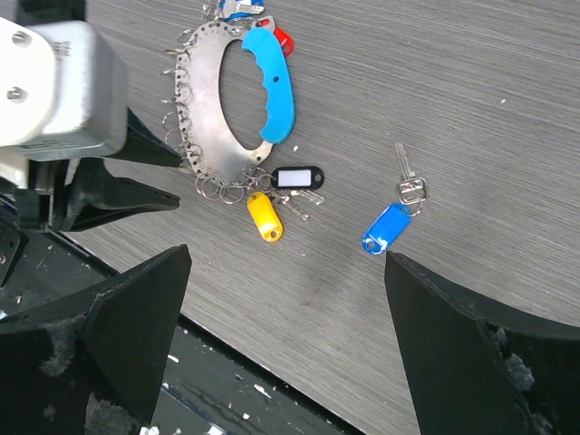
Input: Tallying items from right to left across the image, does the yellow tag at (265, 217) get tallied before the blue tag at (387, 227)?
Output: no
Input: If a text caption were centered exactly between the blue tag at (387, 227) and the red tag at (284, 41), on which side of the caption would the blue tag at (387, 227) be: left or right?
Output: right
